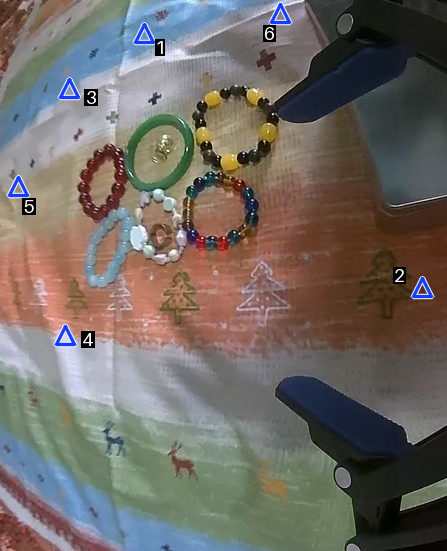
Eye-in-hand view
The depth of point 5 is 37.4 cm.
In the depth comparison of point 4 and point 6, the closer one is point 6.
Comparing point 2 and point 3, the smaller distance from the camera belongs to point 2.
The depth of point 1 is 28.0 cm.
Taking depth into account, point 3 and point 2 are 45.0 cm apart.
